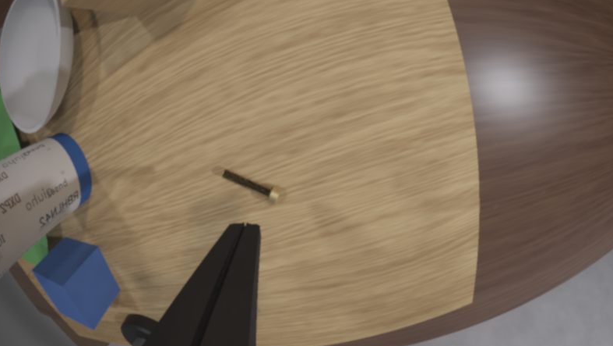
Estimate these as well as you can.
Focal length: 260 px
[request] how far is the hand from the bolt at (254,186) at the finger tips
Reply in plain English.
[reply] About 6.5 cm from the bolt at (254,186).
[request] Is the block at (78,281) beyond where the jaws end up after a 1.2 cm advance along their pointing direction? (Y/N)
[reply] Y.
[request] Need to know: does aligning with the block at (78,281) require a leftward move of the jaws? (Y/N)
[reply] Y.
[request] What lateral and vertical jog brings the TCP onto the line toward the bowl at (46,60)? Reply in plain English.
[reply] Move 18.8 cm left and 8.5 cm up to align with the bowl at (46,60).
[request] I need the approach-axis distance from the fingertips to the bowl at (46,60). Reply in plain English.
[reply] 6.6 cm in the pointing direction.
